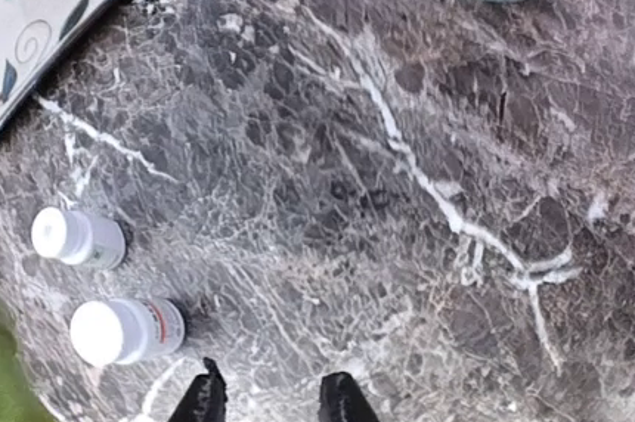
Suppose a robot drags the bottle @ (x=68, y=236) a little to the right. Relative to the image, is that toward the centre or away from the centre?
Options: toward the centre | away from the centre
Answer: toward the centre
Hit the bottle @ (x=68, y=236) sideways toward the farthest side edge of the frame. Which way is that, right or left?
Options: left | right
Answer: right
